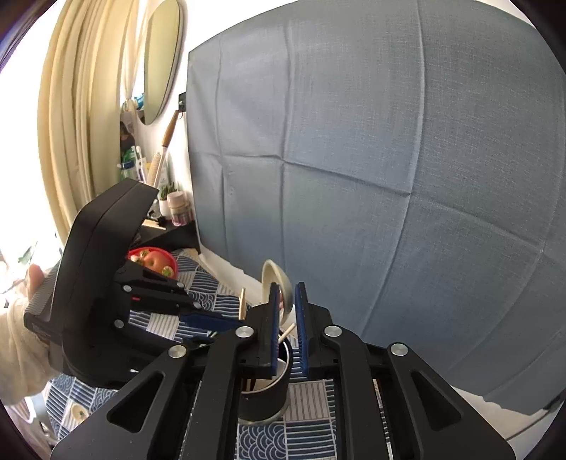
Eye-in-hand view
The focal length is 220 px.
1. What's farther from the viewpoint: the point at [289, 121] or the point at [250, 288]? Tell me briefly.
The point at [250, 288] lies farther out.
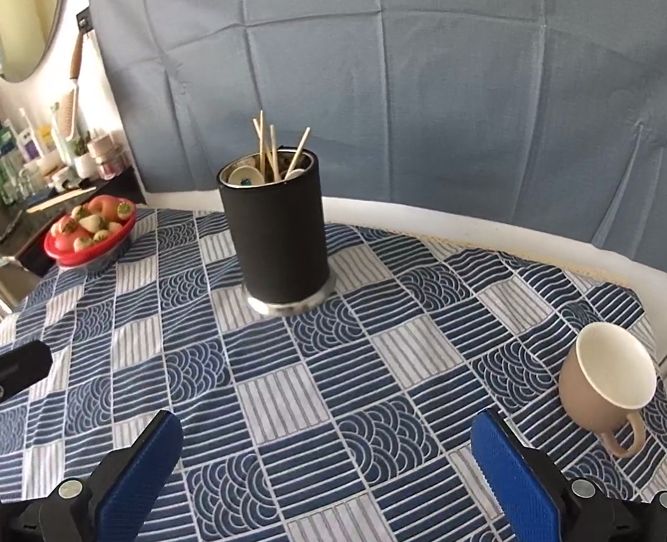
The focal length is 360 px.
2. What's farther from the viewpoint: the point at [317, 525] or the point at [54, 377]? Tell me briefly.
The point at [54, 377] lies farther out.
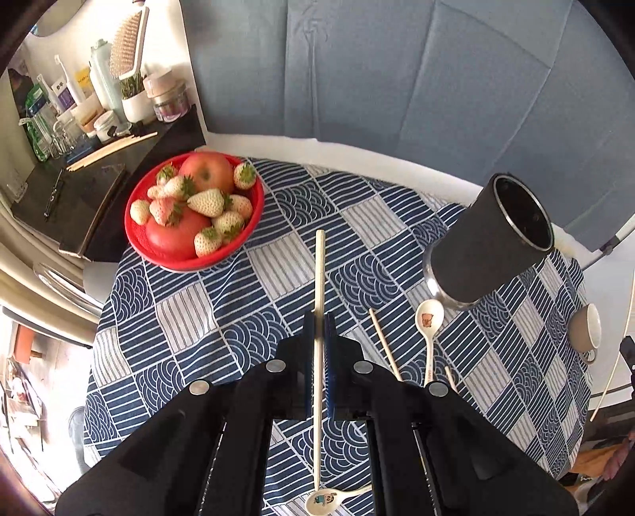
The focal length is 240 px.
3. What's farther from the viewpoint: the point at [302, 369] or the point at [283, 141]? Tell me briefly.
The point at [283, 141] lies farther out.
